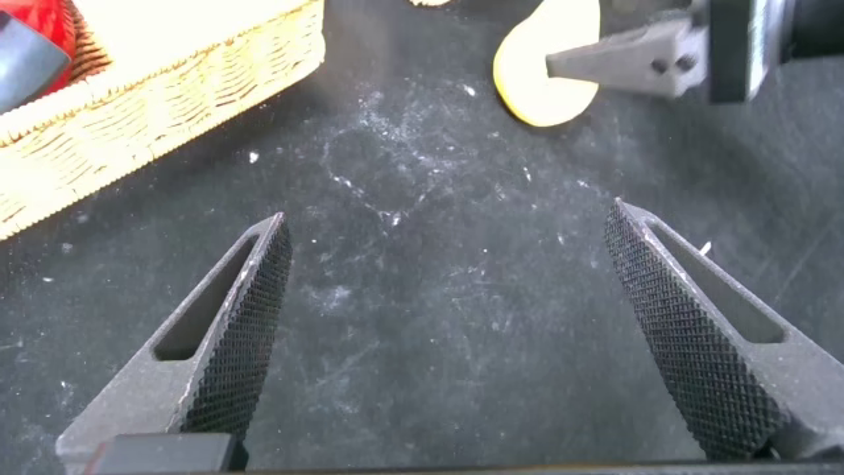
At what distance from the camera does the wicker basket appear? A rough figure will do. 8 inches.
